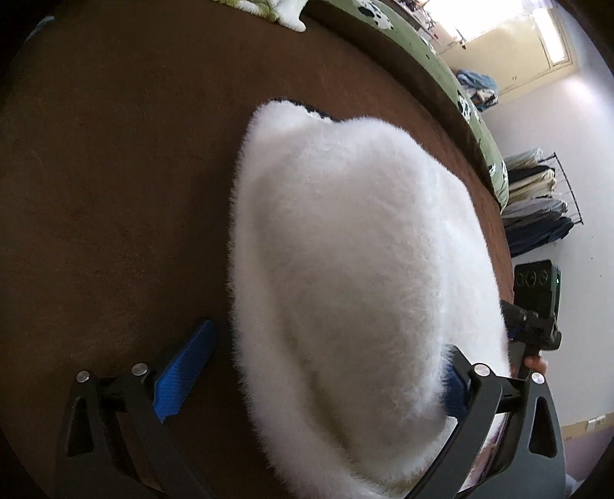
From where this photo was taken, how far away is the spot at pixel (506, 267)? Answer: around 0.740 meters
What's the depth of the green patterned blanket at (453, 77) in this frame? Answer: around 0.467 meters
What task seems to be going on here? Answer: Someone seems to be handling or folding a fluffy item with hand-held grippers.
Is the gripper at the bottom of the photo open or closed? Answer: The gripper is open, with its two jaws spread well apart.
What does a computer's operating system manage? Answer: Its hardware and running programs
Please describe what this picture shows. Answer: A white fluffy item lies on a brown surface near black grippers, with a green patterned fabric and hanging clothes in the background.
What's the distance from my viewpoint to the brown bed cover at (115, 173)? Answer: around 0.086 meters
